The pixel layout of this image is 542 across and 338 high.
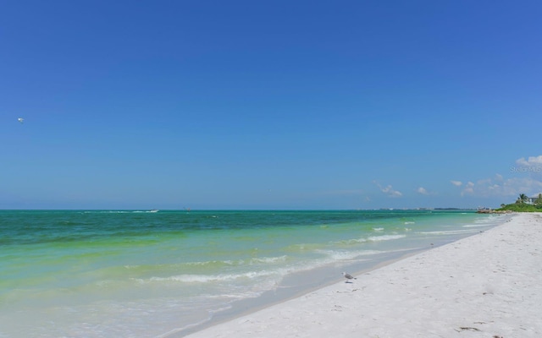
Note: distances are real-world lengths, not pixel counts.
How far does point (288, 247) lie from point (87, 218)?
57.6 m

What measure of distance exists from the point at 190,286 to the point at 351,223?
138 ft

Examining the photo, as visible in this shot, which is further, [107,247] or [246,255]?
[107,247]

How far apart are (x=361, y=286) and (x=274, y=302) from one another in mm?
2234

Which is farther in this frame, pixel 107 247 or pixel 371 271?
pixel 107 247

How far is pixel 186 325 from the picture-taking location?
6500mm

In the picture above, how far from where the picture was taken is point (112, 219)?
6072cm

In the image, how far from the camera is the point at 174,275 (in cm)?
1115

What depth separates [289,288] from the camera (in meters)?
9.48

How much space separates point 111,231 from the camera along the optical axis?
3206 cm

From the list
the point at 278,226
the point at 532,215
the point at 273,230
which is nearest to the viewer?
the point at 273,230

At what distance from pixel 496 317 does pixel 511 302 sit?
3.62 feet

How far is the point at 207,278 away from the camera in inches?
424

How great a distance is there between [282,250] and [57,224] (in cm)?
3556

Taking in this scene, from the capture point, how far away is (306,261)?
14.1 metres

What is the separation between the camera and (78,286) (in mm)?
9727

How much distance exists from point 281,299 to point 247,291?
1456mm

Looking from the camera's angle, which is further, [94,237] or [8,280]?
[94,237]

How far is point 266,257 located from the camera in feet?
49.5

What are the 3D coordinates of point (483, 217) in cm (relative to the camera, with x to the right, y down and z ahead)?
(4756, 1092, 7712)

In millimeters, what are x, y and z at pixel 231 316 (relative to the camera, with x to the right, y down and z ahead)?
(-793, 2977, 6930)

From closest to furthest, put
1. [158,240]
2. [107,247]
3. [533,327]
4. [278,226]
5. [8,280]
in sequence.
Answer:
[533,327] → [8,280] → [107,247] → [158,240] → [278,226]

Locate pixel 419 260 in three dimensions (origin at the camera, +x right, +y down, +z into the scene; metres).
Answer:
(5.34, 3.30, 12.36)
